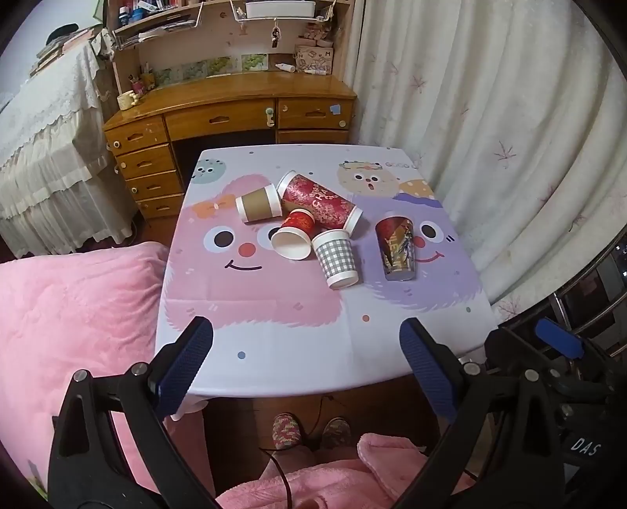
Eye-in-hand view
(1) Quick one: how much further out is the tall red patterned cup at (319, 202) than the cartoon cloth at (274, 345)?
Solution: Something like 10.0 cm.
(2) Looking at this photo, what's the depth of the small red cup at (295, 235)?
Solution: Roughly 42.2 cm from the viewpoint.
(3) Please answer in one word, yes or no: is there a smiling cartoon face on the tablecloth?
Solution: Yes
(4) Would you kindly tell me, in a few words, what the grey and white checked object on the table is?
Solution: A disposable cup
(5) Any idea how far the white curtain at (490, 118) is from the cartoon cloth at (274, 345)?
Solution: Close to 63.0 cm.
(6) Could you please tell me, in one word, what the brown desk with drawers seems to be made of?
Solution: Wood
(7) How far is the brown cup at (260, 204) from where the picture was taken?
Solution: I'd estimate 47.2 cm.
